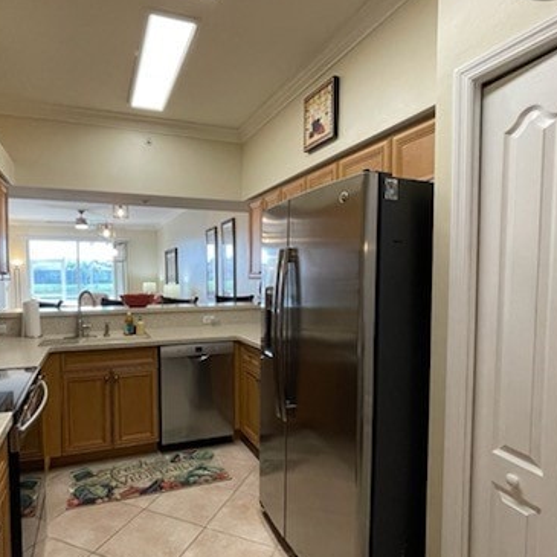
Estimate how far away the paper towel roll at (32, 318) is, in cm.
316.6
